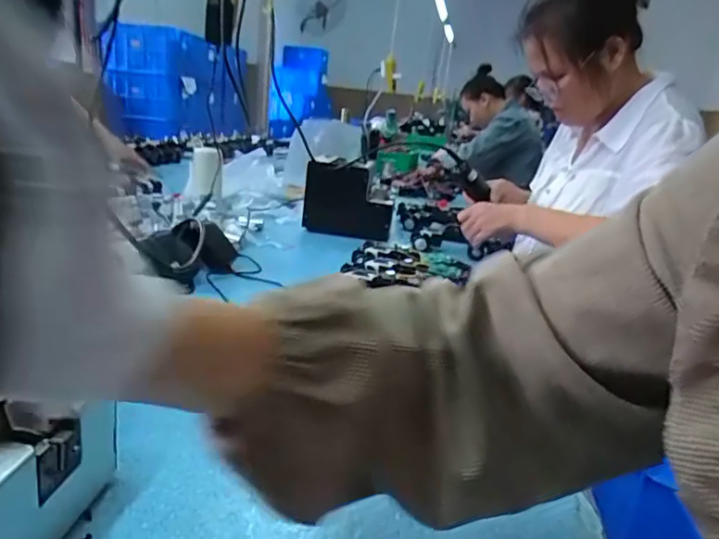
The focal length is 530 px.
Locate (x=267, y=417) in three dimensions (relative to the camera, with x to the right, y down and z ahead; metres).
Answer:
(-0.039, 0.062, 0.222)

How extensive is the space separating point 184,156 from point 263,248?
37.84 inches

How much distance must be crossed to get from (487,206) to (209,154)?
1.828 feet

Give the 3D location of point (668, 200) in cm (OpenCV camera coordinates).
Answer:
(12.8, -2.9, 21.9)

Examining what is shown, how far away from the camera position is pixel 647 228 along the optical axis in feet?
0.725

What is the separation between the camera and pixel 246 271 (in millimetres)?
804

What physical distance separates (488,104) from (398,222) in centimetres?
138.6

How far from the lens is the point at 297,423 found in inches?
8.97

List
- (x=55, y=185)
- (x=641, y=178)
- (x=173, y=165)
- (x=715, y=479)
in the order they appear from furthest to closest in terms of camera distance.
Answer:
(x=173, y=165)
(x=641, y=178)
(x=715, y=479)
(x=55, y=185)

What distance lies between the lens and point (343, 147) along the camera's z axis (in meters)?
1.477

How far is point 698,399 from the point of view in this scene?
0.597ft

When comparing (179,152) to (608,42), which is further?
(179,152)

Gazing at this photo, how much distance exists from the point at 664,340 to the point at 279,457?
0.564 feet

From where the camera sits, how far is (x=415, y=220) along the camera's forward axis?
1224 millimetres

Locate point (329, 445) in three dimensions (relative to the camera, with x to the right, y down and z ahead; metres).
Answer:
(-0.013, 0.078, 0.235)

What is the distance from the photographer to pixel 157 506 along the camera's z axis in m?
0.346

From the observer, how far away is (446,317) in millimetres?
267

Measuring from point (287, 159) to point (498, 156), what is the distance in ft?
3.381

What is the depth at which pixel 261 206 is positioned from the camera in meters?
1.141

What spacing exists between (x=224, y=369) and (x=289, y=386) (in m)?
0.029

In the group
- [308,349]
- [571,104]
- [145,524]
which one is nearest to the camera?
[308,349]

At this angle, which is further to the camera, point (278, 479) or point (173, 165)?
point (173, 165)
